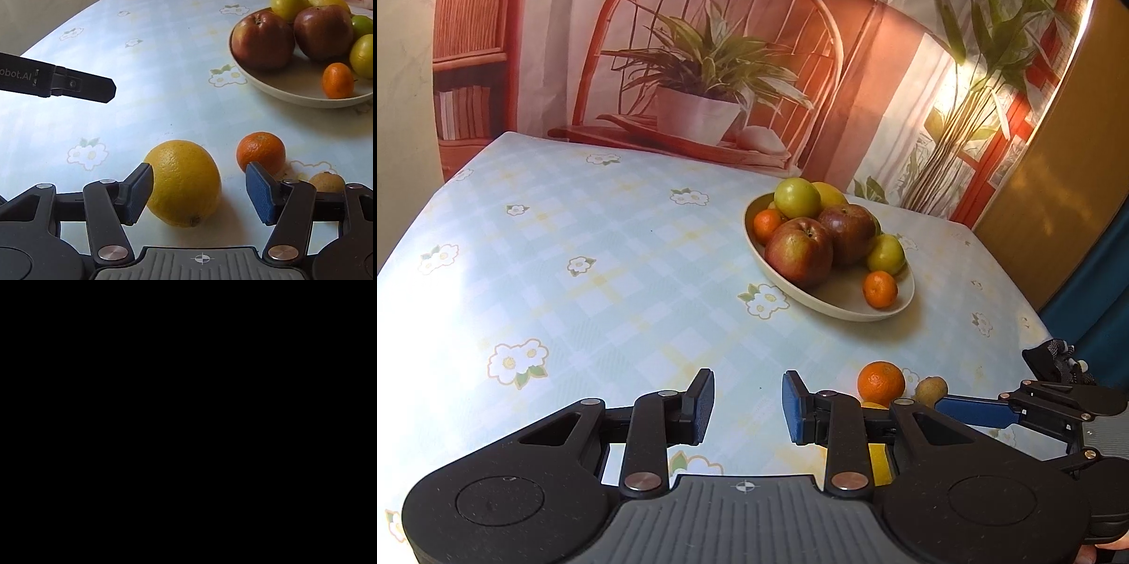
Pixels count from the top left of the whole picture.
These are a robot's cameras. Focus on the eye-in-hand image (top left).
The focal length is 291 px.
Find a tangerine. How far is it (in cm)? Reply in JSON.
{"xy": [261, 153], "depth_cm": 20.4}
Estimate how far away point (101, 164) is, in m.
0.253
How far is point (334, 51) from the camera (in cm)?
27.6
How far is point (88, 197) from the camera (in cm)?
8.4
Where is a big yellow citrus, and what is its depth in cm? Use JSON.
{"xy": [183, 188], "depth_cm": 16.8}
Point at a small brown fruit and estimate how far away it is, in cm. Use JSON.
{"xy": [327, 182], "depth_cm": 18.0}
